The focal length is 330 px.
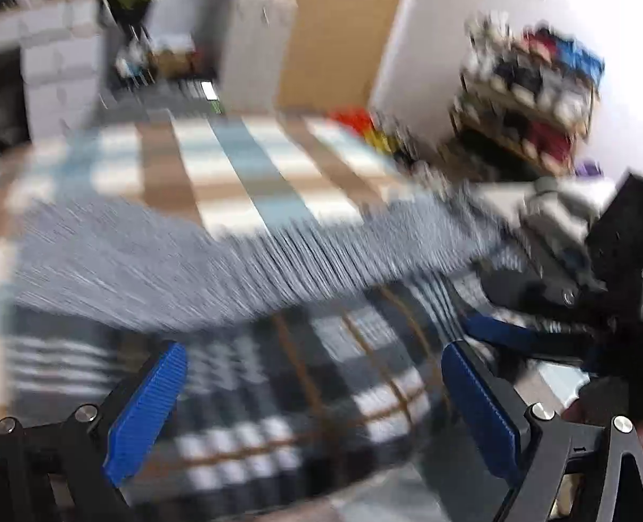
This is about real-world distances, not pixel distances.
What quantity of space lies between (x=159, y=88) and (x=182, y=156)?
3.010ft

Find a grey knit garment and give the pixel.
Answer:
(218,264)

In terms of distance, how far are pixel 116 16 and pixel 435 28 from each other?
75.16 inches

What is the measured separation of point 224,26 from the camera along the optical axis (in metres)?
1.156

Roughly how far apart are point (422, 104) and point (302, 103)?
838 millimetres

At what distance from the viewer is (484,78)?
1.189m

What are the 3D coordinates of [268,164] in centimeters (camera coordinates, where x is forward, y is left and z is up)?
(39.2, 6.7, 12.2)

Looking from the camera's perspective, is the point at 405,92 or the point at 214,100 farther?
the point at 405,92

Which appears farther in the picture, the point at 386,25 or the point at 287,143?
the point at 386,25

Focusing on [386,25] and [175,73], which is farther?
[386,25]

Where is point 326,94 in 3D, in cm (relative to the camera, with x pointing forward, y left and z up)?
(208.5, -4.2, 119.4)

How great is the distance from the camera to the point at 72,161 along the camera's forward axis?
30.9 centimetres

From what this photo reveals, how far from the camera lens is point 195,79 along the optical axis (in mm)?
1073

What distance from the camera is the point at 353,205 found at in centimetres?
36.4

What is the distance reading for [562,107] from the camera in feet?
3.057

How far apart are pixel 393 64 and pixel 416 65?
0.245 meters

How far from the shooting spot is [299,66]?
1.845 metres

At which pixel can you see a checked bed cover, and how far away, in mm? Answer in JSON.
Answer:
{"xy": [228, 179], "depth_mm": 348}

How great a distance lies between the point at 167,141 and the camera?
15.24 inches
